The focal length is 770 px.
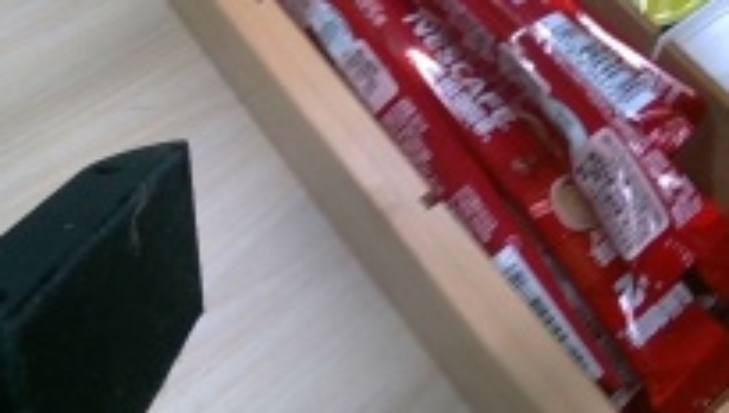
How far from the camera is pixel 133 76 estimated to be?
27.9 centimetres

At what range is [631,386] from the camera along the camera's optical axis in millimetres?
171

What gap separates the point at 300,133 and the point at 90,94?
0.113m

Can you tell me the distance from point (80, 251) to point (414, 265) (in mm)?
103

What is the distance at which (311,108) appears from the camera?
0.589 ft

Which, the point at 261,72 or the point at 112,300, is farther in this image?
the point at 261,72

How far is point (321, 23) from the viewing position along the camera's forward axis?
0.618ft

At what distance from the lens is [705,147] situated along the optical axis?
0.610 ft

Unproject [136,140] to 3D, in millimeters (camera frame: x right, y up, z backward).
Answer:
(-76, 23, -268)

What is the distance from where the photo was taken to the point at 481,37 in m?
0.179

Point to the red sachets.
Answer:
(503, 105)

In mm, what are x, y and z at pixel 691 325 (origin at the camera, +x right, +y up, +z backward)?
(74, -27, -169)

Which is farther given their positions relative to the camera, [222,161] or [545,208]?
[222,161]

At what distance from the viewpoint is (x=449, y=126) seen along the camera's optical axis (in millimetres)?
182

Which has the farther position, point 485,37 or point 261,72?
point 261,72

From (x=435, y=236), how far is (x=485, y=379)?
1.46 inches

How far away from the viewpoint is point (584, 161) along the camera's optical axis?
160mm

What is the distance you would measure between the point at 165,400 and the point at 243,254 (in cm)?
4.7
